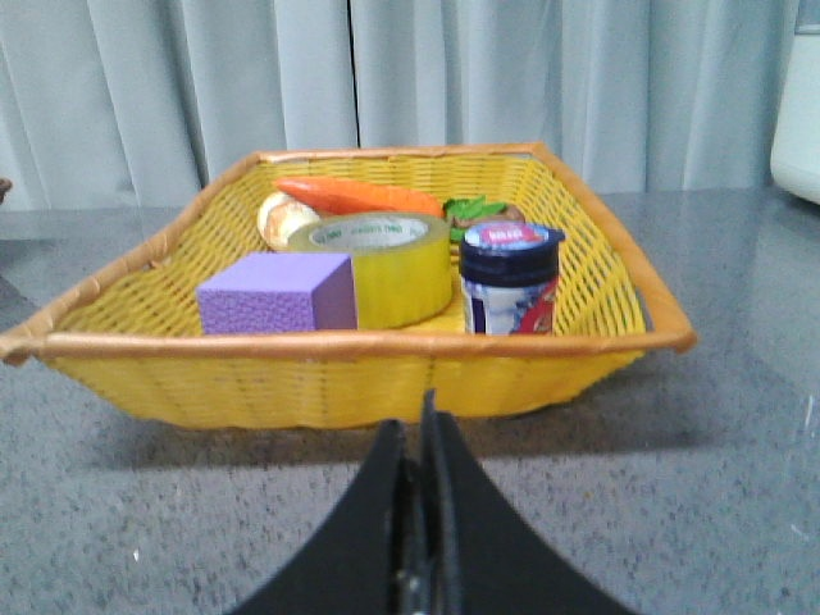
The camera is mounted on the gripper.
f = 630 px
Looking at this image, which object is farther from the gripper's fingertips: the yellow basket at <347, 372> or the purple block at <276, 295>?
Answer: the purple block
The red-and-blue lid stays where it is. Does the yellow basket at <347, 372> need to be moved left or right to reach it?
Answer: right
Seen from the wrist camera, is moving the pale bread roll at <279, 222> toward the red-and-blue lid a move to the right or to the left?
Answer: right
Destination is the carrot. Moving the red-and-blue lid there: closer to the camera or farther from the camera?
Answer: farther
